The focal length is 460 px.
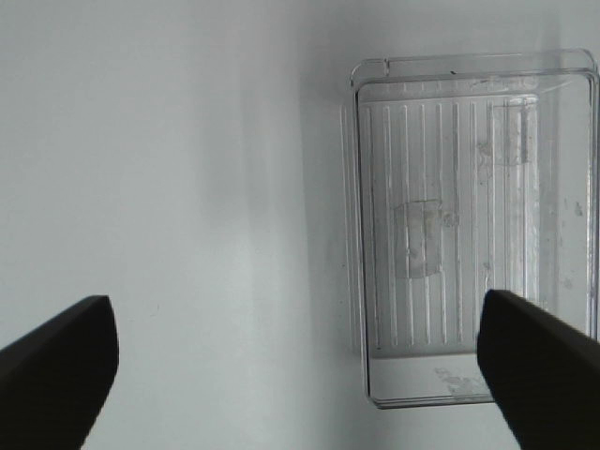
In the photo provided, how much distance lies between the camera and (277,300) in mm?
313

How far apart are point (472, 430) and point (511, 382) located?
25.9 cm

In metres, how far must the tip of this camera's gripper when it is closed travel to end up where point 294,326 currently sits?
0.201

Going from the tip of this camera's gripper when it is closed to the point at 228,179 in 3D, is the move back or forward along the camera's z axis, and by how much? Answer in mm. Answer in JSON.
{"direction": "forward", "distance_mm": 183}

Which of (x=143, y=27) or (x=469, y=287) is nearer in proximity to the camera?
(x=143, y=27)

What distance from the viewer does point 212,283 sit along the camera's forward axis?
310 mm

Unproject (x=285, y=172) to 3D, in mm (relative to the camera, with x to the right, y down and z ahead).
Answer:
(-8, -21, 305)

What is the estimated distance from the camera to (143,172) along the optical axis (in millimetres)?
301

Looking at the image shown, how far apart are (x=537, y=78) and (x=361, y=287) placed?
0.589ft

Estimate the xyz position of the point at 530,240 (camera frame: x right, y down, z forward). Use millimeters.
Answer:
(157, 24, 315)

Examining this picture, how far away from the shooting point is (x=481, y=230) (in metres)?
0.313

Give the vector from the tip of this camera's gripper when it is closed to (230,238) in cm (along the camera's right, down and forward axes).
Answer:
(-4.5, -0.9, 18.7)

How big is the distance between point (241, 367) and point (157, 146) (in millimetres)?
158

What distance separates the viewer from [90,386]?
10.6 centimetres

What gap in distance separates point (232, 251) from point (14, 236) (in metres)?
0.140

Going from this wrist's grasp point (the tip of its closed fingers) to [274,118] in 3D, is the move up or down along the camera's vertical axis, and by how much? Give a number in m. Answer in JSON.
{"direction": "up", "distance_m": 0.088}

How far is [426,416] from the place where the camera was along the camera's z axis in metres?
0.324

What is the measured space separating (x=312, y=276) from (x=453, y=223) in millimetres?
101

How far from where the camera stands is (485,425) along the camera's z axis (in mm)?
327

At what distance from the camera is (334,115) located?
0.303 meters

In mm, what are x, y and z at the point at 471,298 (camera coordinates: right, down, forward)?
(118, 64, 318)

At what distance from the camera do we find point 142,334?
0.311 meters

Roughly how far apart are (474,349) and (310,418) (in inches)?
4.88
